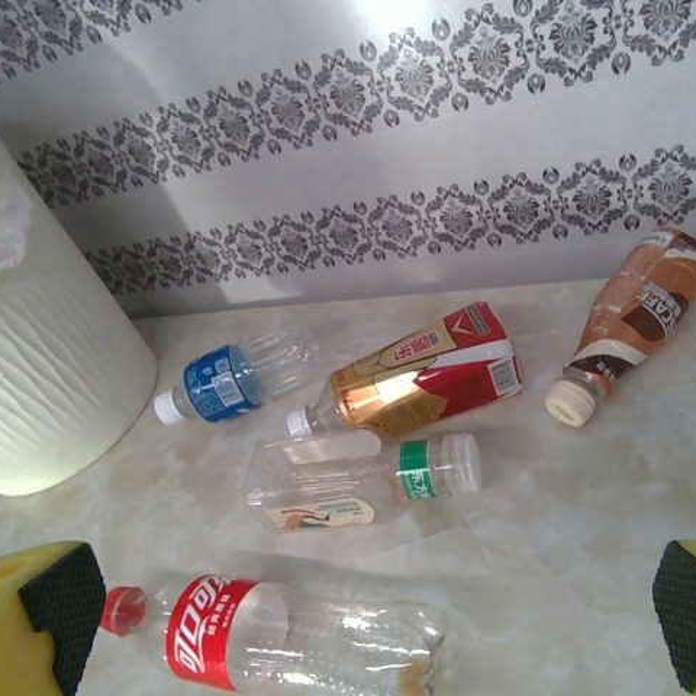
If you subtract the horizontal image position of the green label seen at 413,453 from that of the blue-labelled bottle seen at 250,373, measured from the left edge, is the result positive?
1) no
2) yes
1

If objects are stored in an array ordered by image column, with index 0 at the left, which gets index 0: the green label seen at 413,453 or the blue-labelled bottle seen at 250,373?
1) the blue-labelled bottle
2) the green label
1

